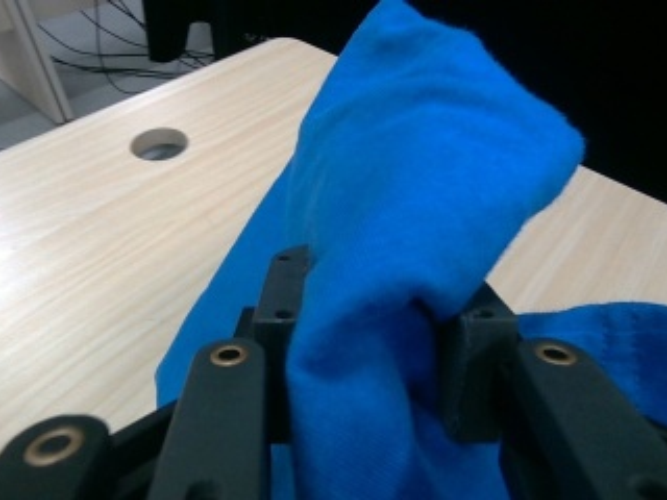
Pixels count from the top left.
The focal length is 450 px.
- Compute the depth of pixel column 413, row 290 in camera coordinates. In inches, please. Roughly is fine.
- 3 in or so.
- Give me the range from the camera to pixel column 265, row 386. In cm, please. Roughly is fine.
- 7 cm.
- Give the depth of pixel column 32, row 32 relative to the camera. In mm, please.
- It's 1367 mm away.
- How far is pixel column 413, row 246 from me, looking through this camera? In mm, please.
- Close to 74 mm.
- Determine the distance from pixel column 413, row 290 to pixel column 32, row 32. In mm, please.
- 1736 mm or so.
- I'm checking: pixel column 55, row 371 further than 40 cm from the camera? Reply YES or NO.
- NO.
